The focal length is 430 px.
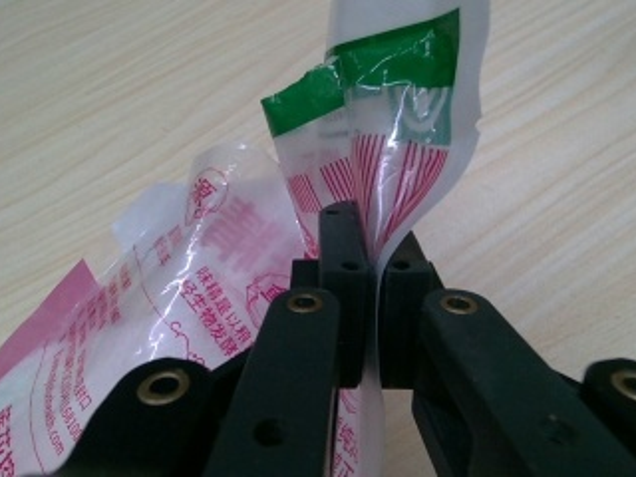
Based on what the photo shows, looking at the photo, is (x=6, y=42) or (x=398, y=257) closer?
(x=398, y=257)

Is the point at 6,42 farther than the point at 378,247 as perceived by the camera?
Yes

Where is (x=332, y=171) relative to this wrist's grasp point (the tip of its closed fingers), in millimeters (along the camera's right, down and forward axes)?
(-9, -20, 6)

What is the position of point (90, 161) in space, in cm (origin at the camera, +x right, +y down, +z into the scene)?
(-11.6, -3.9, 22.2)

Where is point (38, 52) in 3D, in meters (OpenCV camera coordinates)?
(-0.182, -0.122, 0.285)

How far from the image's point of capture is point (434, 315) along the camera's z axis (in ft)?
0.240

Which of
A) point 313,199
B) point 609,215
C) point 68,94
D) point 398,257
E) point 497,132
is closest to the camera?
point 398,257

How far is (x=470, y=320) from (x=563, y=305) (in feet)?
0.287

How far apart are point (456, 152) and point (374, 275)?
0.106 feet

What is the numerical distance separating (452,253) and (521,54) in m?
0.108

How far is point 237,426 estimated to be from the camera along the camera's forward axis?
51mm

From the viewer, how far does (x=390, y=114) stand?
0.093 m

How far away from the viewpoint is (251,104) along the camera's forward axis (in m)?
0.217

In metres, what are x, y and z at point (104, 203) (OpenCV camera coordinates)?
(-0.100, -0.016, 0.205)

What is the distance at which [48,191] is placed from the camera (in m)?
0.217

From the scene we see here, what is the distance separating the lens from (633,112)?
0.168 m

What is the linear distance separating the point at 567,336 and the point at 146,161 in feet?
0.635

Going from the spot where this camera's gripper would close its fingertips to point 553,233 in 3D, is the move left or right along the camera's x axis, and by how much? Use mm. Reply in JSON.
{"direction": "right", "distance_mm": 71}

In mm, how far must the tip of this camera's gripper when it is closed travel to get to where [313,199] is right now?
26

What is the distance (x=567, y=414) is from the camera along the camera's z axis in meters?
0.051

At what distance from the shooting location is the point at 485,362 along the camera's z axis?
2.40 inches

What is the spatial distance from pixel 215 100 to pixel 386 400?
6.67 inches

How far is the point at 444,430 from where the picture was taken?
0.233 feet

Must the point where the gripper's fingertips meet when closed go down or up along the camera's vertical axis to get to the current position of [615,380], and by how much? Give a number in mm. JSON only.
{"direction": "down", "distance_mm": 18}

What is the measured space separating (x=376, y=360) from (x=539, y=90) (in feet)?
0.508

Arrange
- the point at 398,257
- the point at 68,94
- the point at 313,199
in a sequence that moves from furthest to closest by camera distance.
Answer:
the point at 68,94 > the point at 313,199 > the point at 398,257
